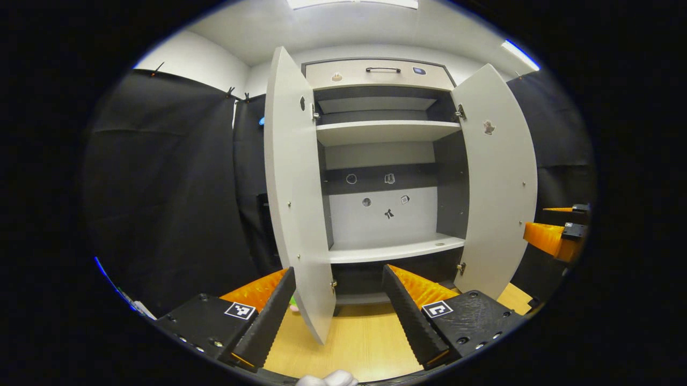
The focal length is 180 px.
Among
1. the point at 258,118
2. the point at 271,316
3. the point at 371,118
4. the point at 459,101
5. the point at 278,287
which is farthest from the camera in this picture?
the point at 258,118

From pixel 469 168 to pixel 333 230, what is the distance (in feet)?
1.775

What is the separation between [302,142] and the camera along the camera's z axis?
313 mm

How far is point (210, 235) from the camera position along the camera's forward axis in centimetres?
69.2

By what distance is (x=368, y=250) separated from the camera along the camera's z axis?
1.676 ft

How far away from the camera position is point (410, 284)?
0.106 meters

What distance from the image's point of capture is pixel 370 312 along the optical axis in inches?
17.10

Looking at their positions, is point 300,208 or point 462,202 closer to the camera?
point 300,208

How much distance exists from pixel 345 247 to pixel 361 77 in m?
0.621

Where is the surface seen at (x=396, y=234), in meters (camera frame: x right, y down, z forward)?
(0.221, 0.176, 0.654)

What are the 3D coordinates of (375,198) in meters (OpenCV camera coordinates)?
(0.129, 0.013, 0.647)

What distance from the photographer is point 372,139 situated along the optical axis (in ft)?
1.823

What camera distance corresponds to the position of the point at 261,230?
0.915m

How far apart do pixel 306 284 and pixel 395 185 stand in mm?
518

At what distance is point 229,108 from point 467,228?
56.35 inches

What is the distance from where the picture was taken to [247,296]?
0.275 feet

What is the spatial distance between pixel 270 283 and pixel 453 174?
23.25 inches

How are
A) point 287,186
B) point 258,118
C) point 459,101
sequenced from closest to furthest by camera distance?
point 287,186, point 459,101, point 258,118

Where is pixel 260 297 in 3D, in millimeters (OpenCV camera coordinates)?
(-56, 78, 87)

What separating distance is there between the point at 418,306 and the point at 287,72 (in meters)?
0.385

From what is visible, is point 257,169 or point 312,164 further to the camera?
point 257,169

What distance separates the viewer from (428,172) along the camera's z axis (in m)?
0.624

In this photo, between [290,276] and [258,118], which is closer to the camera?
[290,276]
